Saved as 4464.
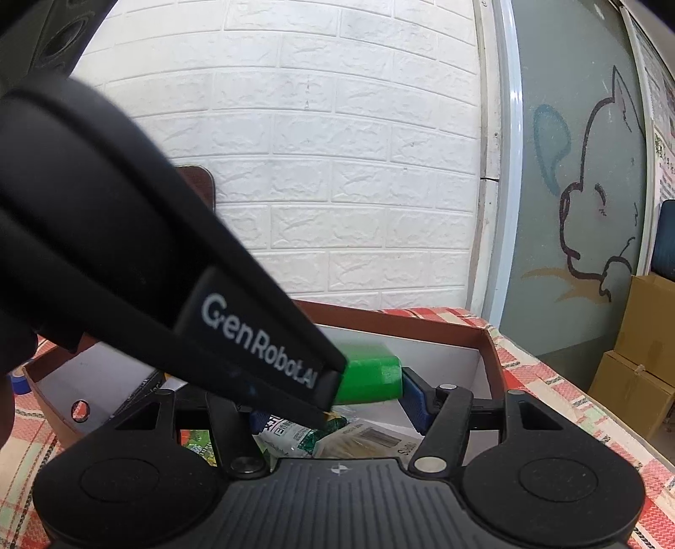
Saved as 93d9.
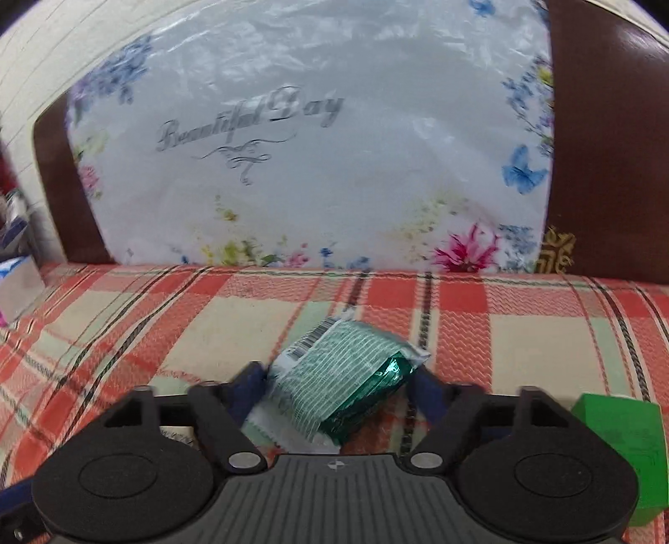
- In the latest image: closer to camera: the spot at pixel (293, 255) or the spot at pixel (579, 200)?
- The spot at pixel (579, 200) is closer.
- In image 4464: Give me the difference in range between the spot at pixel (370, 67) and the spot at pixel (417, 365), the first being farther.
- Depth difference is 182 mm.
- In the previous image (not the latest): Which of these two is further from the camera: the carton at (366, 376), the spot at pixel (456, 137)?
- It's the spot at pixel (456, 137).
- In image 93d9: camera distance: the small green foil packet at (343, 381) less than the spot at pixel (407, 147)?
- yep
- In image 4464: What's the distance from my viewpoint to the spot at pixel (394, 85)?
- 430 mm or so.
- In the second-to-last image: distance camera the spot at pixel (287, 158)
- Its depth is about 430 mm.
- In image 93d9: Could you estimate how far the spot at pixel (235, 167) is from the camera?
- Roughly 221 mm.
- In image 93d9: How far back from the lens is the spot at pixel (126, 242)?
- It's 297 mm away.
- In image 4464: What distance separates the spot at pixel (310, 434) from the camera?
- 203 mm from the camera.
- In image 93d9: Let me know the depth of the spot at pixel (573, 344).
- 145 mm from the camera.
